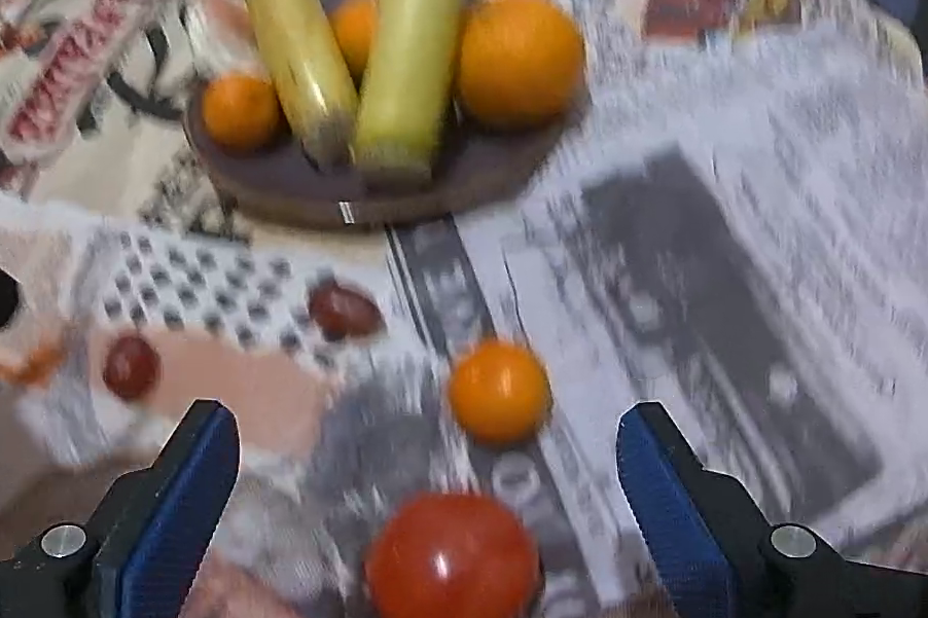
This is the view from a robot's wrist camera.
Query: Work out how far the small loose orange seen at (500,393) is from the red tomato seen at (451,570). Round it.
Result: 0.06 m
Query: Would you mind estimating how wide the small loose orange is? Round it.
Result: 0.03 m
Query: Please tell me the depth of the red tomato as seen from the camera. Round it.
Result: 0.15 m
